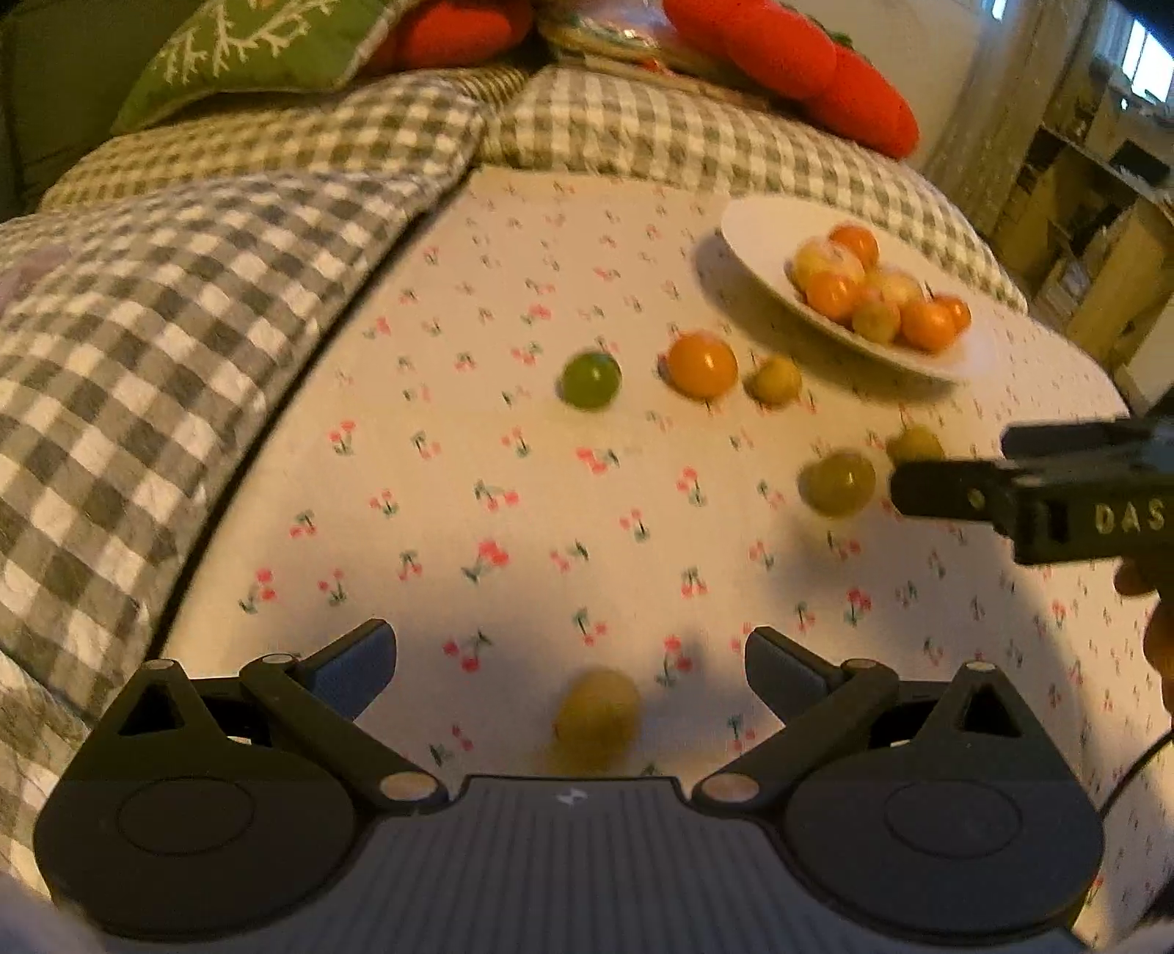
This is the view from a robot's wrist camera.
Q1. Subtracting the camera distance of the yellow-green fruit at pixel (596, 716) from that of the green fruit at pixel (591, 380), is the result positive or negative?
A1. positive

Q2. Assuming the green fruit at pixel (591, 380) and the yellow-green fruit at pixel (596, 716) were identical in real size, which would cover fewer pixels, the green fruit at pixel (591, 380) or the yellow-green fruit at pixel (596, 716)?
A2. the green fruit

